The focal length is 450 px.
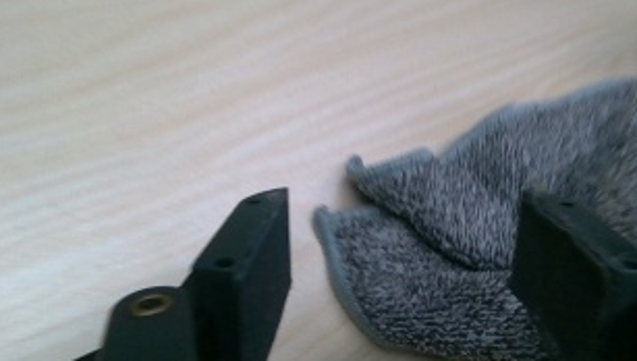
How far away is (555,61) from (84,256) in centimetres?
26.0

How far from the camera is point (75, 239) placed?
14.6 centimetres

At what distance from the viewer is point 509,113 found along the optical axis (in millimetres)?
206

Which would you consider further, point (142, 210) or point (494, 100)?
point (494, 100)

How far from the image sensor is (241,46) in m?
0.21

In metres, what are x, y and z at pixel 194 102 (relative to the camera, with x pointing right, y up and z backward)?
(-0.049, 0.031, -0.186)

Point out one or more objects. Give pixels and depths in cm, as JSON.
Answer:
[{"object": "towel", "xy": [463, 233], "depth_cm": 16.1}]

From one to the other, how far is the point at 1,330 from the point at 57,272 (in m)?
0.02

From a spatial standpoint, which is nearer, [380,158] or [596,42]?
[380,158]

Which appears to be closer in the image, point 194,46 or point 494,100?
point 194,46

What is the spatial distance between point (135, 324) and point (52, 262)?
0.304 feet

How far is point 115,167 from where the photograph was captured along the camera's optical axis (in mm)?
163

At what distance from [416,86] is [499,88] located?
4.9 cm

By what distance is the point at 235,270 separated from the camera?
72 millimetres

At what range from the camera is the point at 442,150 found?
19.8 centimetres

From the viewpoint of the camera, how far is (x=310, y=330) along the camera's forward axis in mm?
142

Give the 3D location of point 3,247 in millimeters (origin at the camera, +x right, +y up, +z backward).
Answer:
(-92, -20, -141)

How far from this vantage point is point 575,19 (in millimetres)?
293
